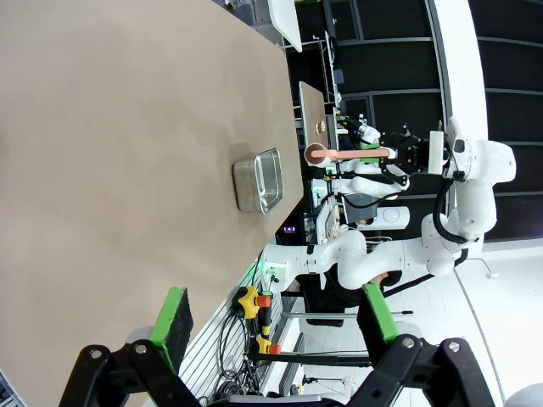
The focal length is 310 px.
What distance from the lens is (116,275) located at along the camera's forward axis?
1.020ft

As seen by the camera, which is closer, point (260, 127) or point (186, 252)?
point (186, 252)

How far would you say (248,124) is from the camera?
0.72 metres

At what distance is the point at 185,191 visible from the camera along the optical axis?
0.46m

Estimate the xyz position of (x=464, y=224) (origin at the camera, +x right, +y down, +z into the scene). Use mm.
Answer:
(438, 35, 601)

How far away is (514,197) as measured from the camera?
3685 mm

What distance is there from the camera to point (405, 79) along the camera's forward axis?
4.00m

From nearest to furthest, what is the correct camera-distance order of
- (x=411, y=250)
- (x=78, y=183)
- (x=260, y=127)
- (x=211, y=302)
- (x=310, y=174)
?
(x=78, y=183) < (x=211, y=302) < (x=260, y=127) < (x=411, y=250) < (x=310, y=174)

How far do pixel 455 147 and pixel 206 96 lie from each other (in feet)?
1.58

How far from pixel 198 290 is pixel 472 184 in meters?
0.58

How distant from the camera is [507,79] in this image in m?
3.26

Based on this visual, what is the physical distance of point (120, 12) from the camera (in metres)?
0.30

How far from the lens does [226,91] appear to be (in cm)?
60.9

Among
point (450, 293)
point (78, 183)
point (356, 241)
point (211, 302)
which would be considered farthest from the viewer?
point (450, 293)

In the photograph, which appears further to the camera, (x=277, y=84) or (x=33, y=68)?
(x=277, y=84)

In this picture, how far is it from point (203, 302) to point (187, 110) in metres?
0.32

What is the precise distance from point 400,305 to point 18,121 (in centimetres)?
373.6

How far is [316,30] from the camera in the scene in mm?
4350

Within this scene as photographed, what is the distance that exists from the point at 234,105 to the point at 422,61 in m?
4.39

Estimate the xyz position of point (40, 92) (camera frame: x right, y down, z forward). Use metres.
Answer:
(-0.214, -0.108, 0.215)

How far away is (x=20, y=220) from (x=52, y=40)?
0.585ft

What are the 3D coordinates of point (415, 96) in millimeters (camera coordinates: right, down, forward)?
(2142, -1665, 4014)
